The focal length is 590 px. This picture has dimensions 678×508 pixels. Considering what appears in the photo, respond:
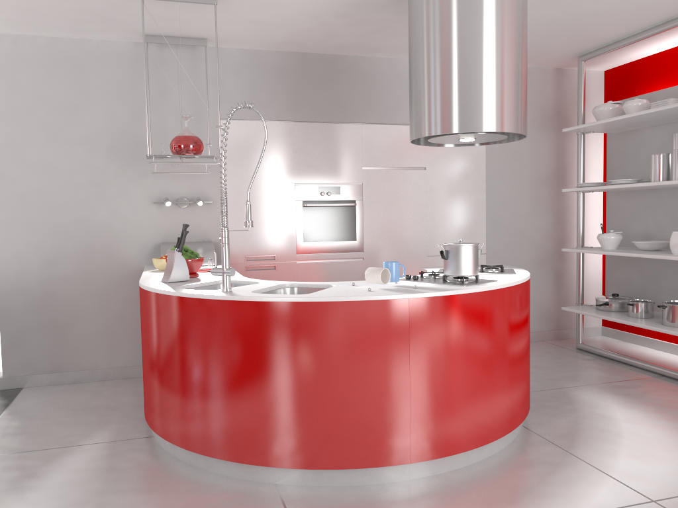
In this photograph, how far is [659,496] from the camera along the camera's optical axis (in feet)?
8.32

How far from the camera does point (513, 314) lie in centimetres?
305

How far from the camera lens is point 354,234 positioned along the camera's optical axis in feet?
16.7

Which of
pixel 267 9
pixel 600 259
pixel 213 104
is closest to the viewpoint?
pixel 267 9

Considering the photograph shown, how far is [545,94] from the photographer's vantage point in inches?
218

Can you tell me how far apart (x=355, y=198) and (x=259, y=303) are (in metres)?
2.57

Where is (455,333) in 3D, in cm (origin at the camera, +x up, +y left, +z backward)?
(-37, -54, -275)

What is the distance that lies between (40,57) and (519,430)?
164 inches

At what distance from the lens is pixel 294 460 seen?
266 centimetres

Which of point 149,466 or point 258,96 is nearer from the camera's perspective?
point 149,466

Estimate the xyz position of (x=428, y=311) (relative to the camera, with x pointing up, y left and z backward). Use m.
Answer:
(-0.26, -0.41, -2.68)

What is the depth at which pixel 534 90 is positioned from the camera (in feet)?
18.1

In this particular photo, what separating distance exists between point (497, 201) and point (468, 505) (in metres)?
3.48

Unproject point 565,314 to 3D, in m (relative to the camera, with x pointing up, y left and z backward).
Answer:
(-0.59, -2.21, -5.74)

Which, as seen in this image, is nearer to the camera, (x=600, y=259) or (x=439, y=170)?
(x=439, y=170)

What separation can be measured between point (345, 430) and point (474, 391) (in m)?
0.67

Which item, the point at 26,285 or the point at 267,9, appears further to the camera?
the point at 26,285

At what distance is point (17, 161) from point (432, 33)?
3.15 m

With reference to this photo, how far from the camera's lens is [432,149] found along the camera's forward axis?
17.2ft

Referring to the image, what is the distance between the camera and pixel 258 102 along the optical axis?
4784 millimetres

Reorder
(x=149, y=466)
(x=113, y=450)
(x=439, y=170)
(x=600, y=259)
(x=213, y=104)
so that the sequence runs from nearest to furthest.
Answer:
(x=149, y=466) < (x=113, y=450) < (x=213, y=104) < (x=439, y=170) < (x=600, y=259)

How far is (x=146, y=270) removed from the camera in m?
4.12

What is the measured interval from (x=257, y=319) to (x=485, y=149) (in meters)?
3.47
